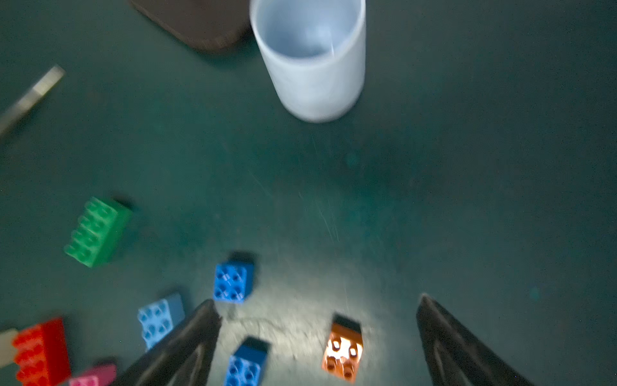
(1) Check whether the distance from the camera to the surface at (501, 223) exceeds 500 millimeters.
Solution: no
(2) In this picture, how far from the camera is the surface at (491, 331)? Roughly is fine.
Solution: 210 millimeters
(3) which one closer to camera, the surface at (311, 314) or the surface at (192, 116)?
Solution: the surface at (311, 314)
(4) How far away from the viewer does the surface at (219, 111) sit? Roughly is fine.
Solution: 272 millimeters
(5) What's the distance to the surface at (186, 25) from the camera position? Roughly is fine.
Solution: 269 millimeters
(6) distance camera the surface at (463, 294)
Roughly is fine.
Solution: 217 millimeters
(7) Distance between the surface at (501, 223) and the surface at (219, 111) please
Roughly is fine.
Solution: 338 millimeters
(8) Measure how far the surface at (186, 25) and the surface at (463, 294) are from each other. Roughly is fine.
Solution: 425 millimeters
